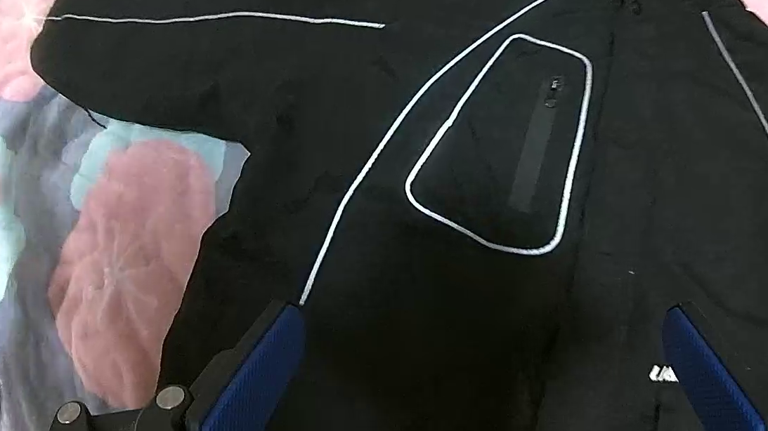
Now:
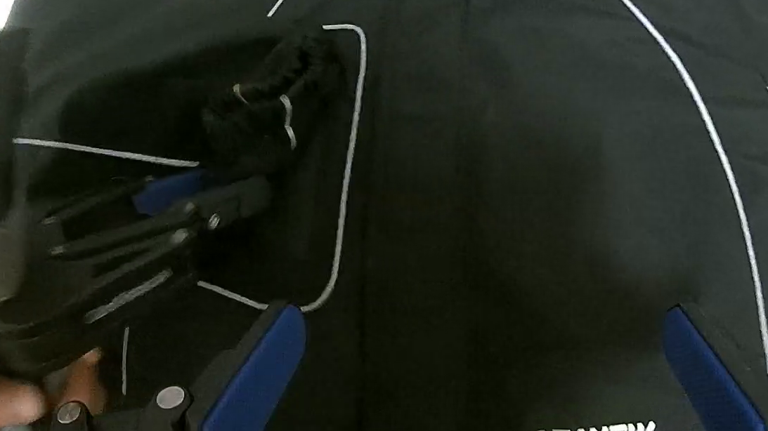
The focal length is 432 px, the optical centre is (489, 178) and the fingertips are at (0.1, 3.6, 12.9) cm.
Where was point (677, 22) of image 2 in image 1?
out of view
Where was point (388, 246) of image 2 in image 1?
[598, 221]
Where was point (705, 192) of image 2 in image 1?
out of view
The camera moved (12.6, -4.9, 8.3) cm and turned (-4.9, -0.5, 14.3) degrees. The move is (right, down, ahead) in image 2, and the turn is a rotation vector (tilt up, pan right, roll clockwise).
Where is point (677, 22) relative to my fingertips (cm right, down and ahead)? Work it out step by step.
In image 1: out of view, so can't triangulate
Depth ≈ 23.4 cm
Right of the camera ≈ 11.5 cm
Down from the camera ≈ -9.6 cm
From the fingertips = (right, down, depth) - fingertips = (11.5, -9.6, 23.4) - (0.1, 3.6, 12.9) = (11.4, -13.2, 10.5) cm
Would closing now pinch that exact spot? no
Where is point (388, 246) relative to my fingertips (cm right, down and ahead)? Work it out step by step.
In image 1: (598, 221)
Lens distortion: small
With the camera's turn undone = (598, 221) rotated by (4.9, 0.5, -14.3) degrees = (604, 156)
Parallax in x = 604 - 388 = 216 px
Pixels from centre = 604 - 489 = 115 px
Depth = (focal length × move right - pixels from centre × move ahead) / parallax = (432 × 12.6 - 115 × 8.3) / 216 = (5443.2 - 954.5) / 216 = 4488.7 / 216 = 20.8 cm
Right of the camera ≈ -5.0 cm
Down from the camera ≈ 3.3 cm
From the fingertips = (right, down, depth) - fingertips = (-5.0, 3.3, 20.8) - (0.1, 3.6, 12.9) = (-5.1, -0.3, 7.9) cm
Would closing now pinch that exact spot? no
